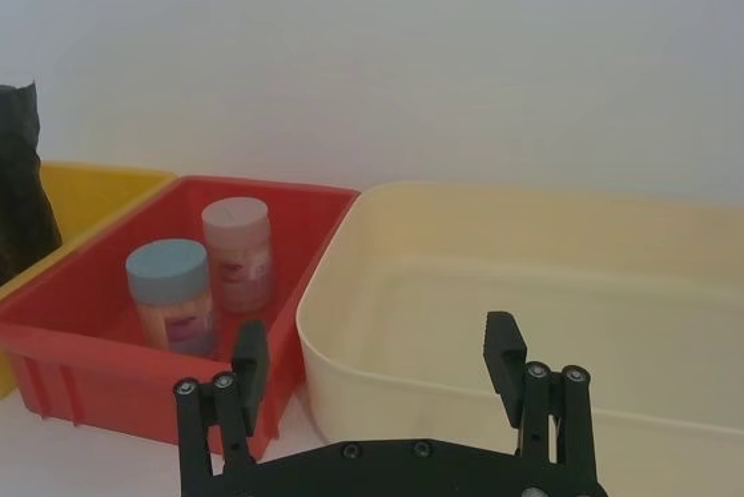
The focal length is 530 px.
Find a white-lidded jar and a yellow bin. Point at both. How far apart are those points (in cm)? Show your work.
White-lidded jar: pixel (237, 227), depth ≈ 37.5 cm
Yellow bin: pixel (89, 196), depth ≈ 51.4 cm
Gap across the image ≈ 18.0 cm
Depth gap = 51.4 - 37.5 = 13.9 cm
Distance = √(gap across the image² + depth gap²) = √(18.0² + 13.9²) = 22.7 cm
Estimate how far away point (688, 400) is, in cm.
33.7
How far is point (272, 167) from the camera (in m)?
0.551
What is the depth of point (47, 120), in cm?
58.7
